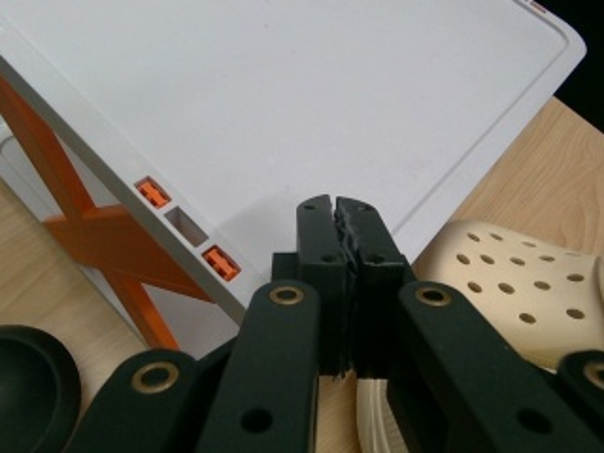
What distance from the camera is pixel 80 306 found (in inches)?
9.80

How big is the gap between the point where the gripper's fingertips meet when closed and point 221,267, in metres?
0.03

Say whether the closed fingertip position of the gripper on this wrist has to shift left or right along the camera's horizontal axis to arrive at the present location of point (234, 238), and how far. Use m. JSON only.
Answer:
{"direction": "left", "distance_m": 0.025}

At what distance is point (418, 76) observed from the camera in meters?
0.17

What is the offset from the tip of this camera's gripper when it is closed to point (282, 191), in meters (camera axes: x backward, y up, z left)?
(-0.010, 0.012, 0.013)

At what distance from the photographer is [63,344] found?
0.24m

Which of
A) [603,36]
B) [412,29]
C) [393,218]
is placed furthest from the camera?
[603,36]

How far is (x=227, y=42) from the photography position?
0.487ft

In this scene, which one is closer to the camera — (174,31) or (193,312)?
(174,31)

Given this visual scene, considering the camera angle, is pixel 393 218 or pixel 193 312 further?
pixel 193 312

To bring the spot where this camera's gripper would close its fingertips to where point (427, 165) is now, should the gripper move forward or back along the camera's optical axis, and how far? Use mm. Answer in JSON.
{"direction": "forward", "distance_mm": 31}

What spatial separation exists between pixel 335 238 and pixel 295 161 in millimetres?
50

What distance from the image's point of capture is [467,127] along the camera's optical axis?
159 millimetres

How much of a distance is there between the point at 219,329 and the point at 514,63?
216 mm

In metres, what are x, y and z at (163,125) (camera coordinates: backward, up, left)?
(-0.122, 0.030, 0.042)

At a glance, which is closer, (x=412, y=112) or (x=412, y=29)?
(x=412, y=112)

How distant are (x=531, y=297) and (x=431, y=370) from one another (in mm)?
229

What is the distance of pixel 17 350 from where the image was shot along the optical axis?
0.21 metres

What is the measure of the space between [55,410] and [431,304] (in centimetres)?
20.6

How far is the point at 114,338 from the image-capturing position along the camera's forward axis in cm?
24.5

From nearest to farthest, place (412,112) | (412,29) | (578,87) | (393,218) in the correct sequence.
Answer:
(393,218) < (412,112) < (412,29) < (578,87)

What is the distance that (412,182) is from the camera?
137mm

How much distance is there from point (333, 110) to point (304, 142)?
0.80 inches

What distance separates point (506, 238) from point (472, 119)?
0.495ft

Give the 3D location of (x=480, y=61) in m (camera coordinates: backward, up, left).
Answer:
(-0.187, 0.075, -0.081)

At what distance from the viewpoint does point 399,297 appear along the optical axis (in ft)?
0.24

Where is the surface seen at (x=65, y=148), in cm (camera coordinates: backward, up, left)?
(-15.0, 2.9, 8.8)
